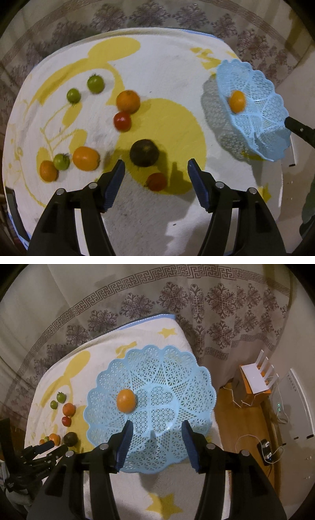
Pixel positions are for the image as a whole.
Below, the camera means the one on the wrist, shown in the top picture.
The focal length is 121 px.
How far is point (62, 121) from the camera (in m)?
0.186
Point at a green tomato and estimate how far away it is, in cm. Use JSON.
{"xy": [61, 161], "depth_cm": 14.5}
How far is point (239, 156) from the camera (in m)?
0.171
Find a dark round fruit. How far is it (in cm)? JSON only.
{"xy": [144, 152], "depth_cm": 15.5}
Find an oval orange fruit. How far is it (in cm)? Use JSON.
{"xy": [86, 158], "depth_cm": 14.5}
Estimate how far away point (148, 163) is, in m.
0.157
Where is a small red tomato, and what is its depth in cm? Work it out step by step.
Position in the image: (156, 181)
Edges: (145, 182), (167, 182)
Size in pixels = 167 - 145 = 22 px
Physical size ~ 2.8 cm
Distance = focal length * physical size / size in pixels = 121 * 2.8 / 22 = 15.4 cm
